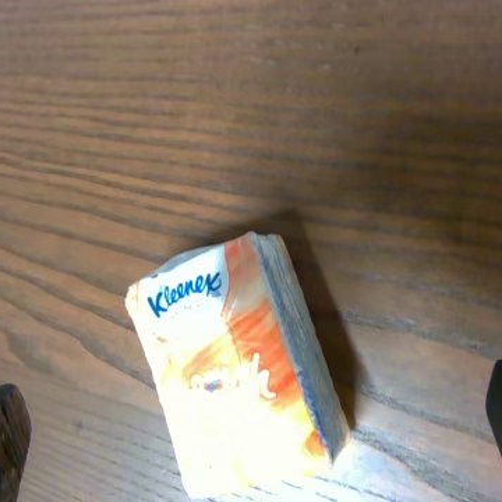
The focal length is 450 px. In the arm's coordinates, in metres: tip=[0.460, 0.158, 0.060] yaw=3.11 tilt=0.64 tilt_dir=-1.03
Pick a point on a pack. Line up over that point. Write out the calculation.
Pack: at (241, 364)
Going straight down, the gripper lands at: (293, 381)
Error right in the image ≈ -0.015 m
Error up in the image ≈ 0.005 m
Image right, in the arm's axes = (cos(yaw), sin(yaw)) = (cos(3.11), sin(3.11)) = (-1.000, 0.032)
Image up, in the arm's axes = (-sin(yaw), cos(yaw)) = (-0.032, -1.000)
Move = error right * image right + error up * image up = -0.015 * (-1.000, 0.032) + 0.005 * (-0.032, -1.000) = (0.015, -0.005) m
Goal = tip + move = (0.460, 0.158) + (0.015, -0.005) = (0.475, 0.153) m
Length of the move = sqrt(0.015^2 + (-0.005)^2) = 0.016 m
Lined up before the move (within 0.02 m)? 0.016 < 0.02, so yes
